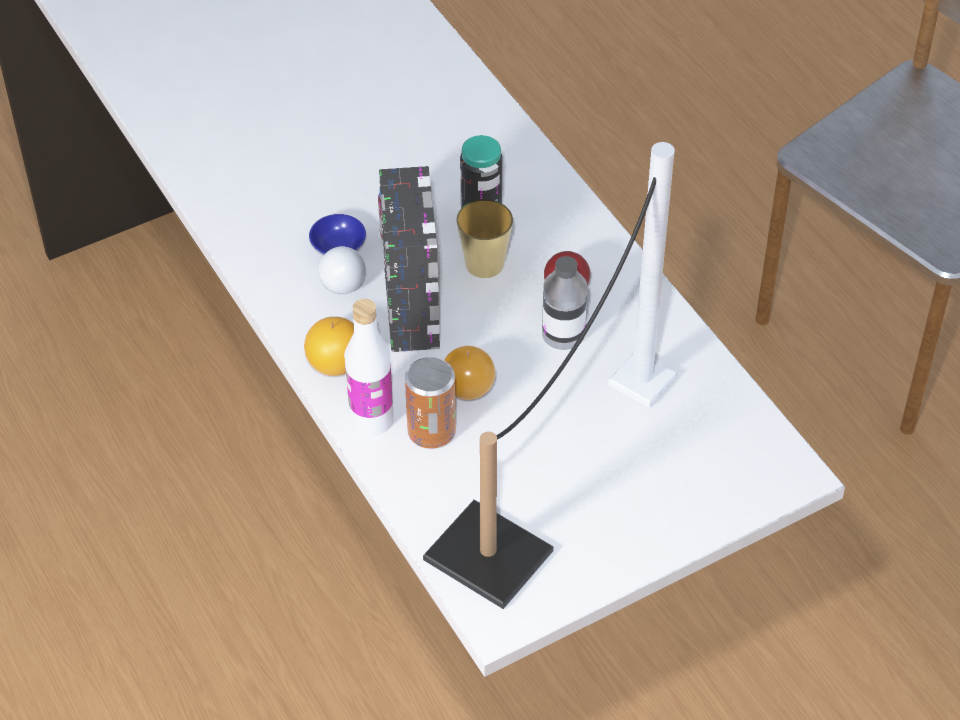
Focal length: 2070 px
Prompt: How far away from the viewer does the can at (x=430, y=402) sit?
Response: 2.72 metres

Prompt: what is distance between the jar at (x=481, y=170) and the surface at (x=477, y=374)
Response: 0.33 metres

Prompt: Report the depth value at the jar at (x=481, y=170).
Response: 2.95 metres

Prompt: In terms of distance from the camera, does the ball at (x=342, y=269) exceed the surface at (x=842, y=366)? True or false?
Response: false

